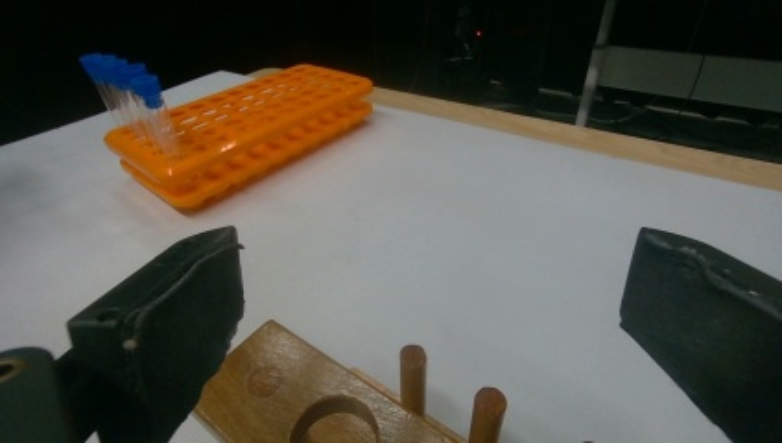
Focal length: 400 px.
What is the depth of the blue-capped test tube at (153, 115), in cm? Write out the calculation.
Physical span ≈ 6.2 cm
Opposite edges: (141, 77), (168, 157)
Apparent span = √((168 - 141)² + (157 - 77)²) = 84 px
Depth = focal length × physical span / apparent span = 400 × 6.2 / 84 = 29.5 cm
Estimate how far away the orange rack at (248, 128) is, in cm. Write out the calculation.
Physical span ≈ 23.9 cm
Opposite edges: (133, 176), (368, 93)
Apparent span = √((368 - 133)² + (176 - 93)²) = 249 px
Depth = focal length × physical span / apparent span = 400 × 23.9 / 249 = 38.4 cm
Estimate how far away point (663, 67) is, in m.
1.393
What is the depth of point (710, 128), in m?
1.687
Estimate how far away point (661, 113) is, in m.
1.820
